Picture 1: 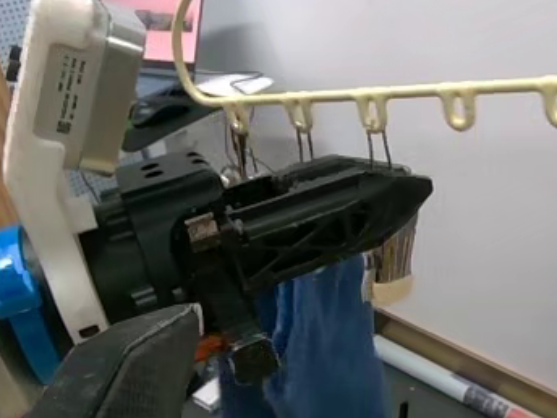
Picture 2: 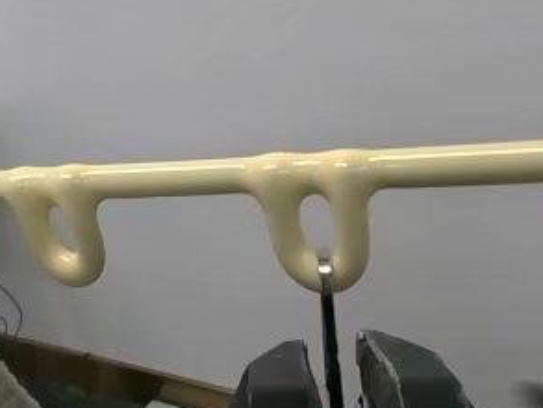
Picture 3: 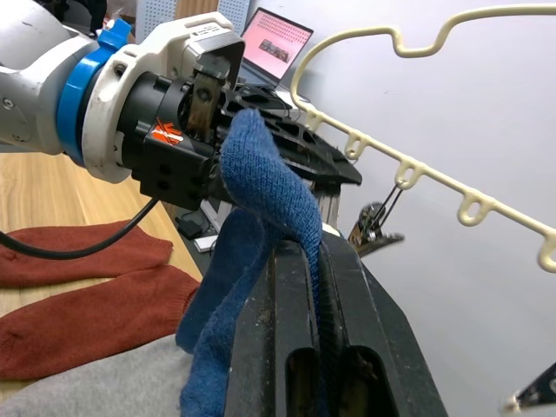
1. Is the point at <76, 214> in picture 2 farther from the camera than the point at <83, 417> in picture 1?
yes
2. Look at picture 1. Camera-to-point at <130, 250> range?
7.2 in
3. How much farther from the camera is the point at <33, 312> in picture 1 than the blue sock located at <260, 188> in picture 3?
3.5 in
